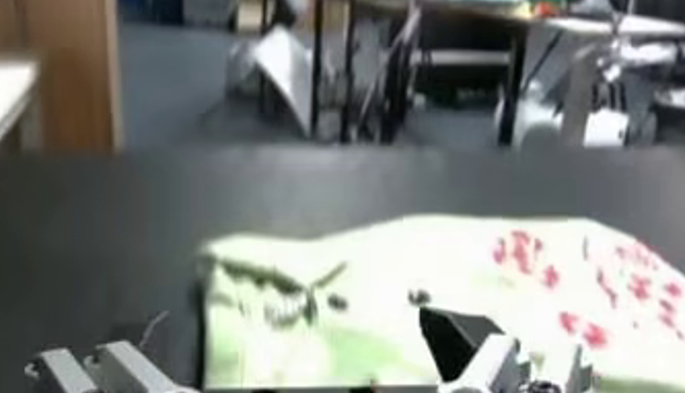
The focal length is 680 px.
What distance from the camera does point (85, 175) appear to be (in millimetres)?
608

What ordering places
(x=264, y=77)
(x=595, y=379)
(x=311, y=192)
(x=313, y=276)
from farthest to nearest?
(x=264, y=77), (x=311, y=192), (x=313, y=276), (x=595, y=379)

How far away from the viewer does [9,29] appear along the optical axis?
1365 mm

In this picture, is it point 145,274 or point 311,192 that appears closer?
point 145,274

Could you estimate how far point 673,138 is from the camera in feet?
11.067

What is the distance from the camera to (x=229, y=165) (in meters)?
0.658

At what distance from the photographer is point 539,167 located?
718 millimetres

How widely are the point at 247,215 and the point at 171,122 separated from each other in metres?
3.047

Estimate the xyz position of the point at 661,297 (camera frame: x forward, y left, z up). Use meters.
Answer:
(0.428, -0.189, -0.060)

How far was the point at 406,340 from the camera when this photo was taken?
359 mm

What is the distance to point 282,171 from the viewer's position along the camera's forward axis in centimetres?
65.7

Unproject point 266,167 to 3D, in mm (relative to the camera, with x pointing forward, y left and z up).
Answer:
(660, 76, 29)

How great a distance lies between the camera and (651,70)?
1.778m

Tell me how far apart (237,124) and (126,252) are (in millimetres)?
3073

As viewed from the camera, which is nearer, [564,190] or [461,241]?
[461,241]

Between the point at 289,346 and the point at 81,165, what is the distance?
36.7cm

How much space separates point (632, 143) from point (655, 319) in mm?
3337

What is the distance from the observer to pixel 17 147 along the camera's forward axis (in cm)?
119.2

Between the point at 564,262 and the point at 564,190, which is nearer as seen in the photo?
the point at 564,262

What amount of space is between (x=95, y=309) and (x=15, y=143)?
917mm

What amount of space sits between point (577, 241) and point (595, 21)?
1.509 m

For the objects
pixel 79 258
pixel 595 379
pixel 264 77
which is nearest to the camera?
pixel 595 379

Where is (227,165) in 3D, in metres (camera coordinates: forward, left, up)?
(0.658, 0.115, 0.031)
